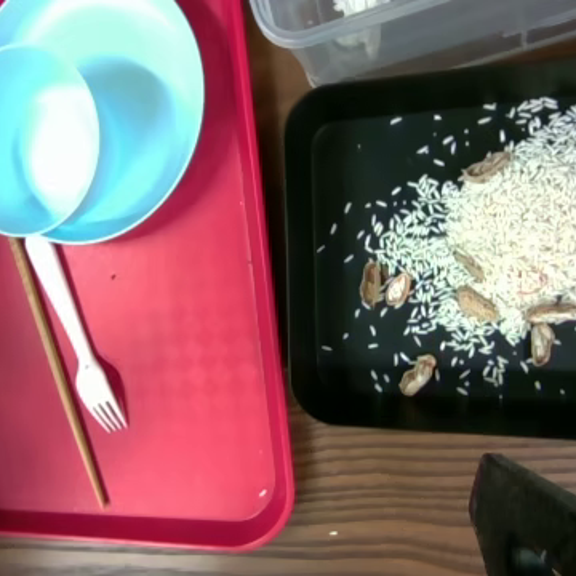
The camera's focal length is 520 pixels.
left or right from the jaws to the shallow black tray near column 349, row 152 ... Right
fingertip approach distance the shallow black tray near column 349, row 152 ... 24.6 centimetres
